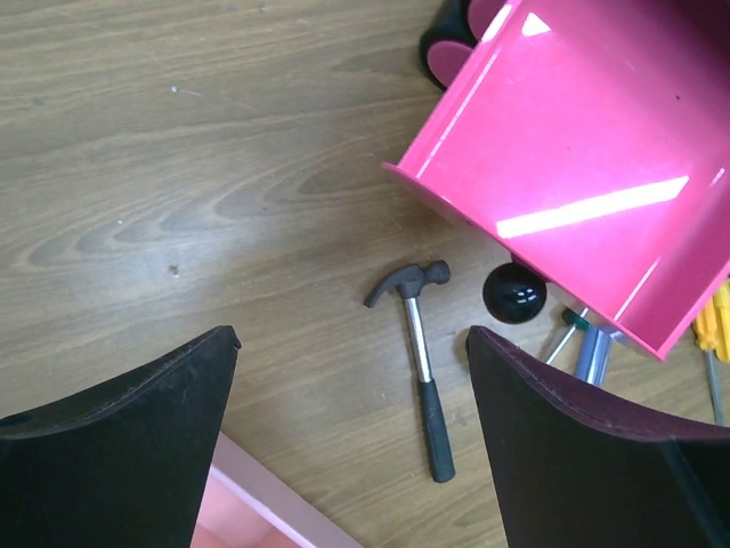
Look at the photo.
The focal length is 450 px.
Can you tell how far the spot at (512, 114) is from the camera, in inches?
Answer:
Maybe 8.6 inches.
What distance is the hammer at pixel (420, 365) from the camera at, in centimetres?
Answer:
Around 32.9 centimetres.
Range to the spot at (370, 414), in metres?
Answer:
The spot at (370, 414) sits about 0.329 metres away.
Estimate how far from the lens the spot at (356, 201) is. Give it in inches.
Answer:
Around 12.6 inches.
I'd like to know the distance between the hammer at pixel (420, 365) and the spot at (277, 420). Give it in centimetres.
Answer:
Roughly 10.9 centimetres.
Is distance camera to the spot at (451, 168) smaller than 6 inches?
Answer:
nope
